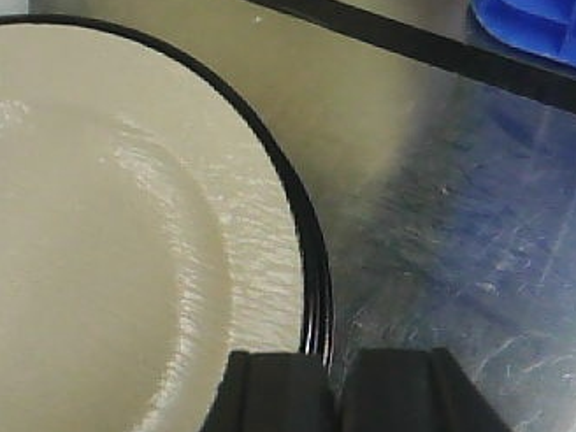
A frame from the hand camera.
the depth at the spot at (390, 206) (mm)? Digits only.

376

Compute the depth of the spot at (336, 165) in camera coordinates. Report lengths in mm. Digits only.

386

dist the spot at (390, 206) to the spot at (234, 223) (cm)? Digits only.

9.0

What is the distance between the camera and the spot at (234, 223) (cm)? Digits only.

31.3

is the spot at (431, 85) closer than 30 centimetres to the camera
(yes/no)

No.

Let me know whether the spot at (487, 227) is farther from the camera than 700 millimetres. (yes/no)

No.

